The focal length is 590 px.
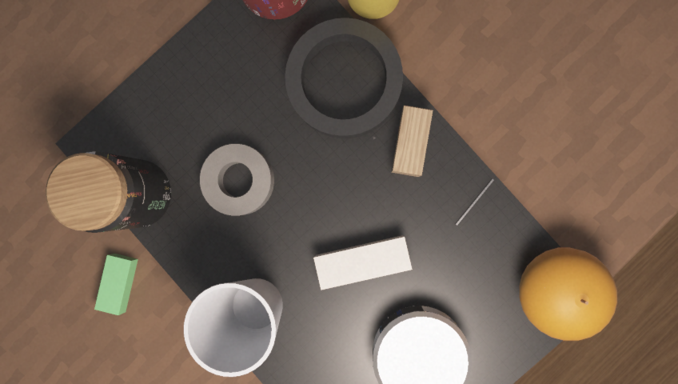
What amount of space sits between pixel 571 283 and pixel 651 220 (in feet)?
0.422

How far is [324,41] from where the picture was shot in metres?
0.527

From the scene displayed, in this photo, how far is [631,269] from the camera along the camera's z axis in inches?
49.50

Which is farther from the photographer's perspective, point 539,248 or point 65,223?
point 539,248

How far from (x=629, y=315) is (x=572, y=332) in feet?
2.993

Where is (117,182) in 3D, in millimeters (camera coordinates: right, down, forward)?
(-166, -7, 440)

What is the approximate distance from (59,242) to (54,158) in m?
0.080

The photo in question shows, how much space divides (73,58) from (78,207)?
0.631 feet

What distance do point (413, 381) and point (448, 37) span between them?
309 mm

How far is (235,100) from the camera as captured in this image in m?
0.549

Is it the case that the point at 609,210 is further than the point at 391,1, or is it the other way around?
the point at 609,210

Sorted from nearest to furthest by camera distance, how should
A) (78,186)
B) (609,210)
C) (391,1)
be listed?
(78,186), (391,1), (609,210)

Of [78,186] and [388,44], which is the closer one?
[78,186]

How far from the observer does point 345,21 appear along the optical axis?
1.706 feet

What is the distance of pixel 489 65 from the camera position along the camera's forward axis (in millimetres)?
540

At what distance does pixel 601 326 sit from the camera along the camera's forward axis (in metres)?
0.470

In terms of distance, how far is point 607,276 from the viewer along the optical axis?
471 millimetres

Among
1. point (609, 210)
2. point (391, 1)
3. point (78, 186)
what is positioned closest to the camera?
point (78, 186)

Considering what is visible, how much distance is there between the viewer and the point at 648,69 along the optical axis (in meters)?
0.532

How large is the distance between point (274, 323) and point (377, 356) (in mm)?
113

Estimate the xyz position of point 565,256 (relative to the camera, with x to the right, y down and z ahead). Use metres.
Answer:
(0.185, 0.052, 0.478)

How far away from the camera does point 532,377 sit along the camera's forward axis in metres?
1.265

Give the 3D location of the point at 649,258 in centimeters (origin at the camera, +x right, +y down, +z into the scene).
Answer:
(66.4, 14.3, 125.6)
